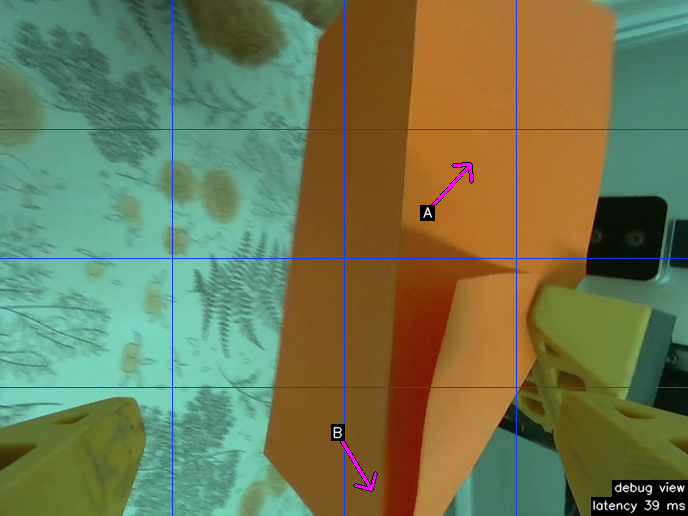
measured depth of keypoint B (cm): 10.9
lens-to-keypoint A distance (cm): 11.9
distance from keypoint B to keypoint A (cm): 9.1
